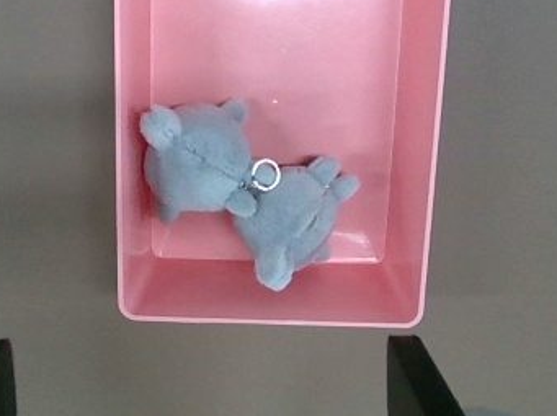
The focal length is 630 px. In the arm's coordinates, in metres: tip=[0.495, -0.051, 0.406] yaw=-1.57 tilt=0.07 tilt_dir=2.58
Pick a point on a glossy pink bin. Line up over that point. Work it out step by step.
Glossy pink bin: at (306, 10)
Going straight down, the gripper lands at: (242, 108)
Gap right in the picture ~ 0.056 m
Gap up in the picture ~ 0.082 m
Picture right, in the arm's axes = (cos(yaw), sin(yaw)) = (cos(-1.57), sin(-1.57)) = (0.001, -1.000)
Picture up, in the arm's axes = (-sin(yaw), cos(yaw)) = (1.000, 0.001)
Move = gap right * picture right + gap up * picture up = 0.056 * (0.001, -1.000) + 0.082 * (1.000, 0.001) = (0.082, -0.056) m
Goal = tip + move = (0.495, -0.051) + (0.082, -0.056) = (0.577, -0.107) m
Distance to move = sqrt(0.082**2 + (-0.056)**2) = 0.099 m
Lined up before moving (within 0.02 m)? 0.099 >= 0.02, so no
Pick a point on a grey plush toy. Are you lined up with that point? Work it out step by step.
Grey plush toy: at (288, 230)
Going straight down, the gripper lands at: (242, 108)
Gap right in the picture ~ 0.038 m
Gap up in the picture ~ -0.094 m
Picture right, in the arm's axes = (cos(yaw), sin(yaw)) = (cos(-1.57), sin(-1.57)) = (0.001, -1.000)
Picture up, in the arm's axes = (-sin(yaw), cos(yaw)) = (1.000, 0.001)
Move = gap right * picture right + gap up * picture up = 0.038 * (0.001, -1.000) + (-0.094) * (1.000, 0.001) = (-0.094, -0.038) m
Goal = tip + move = (0.495, -0.051) + (-0.094, -0.038) = (0.401, -0.089) m
Distance to move = sqrt((-0.094)**2 + (-0.038)**2) = 0.101 m
Lined up (within 0.02 m)? 0.101 >= 0.02, so no
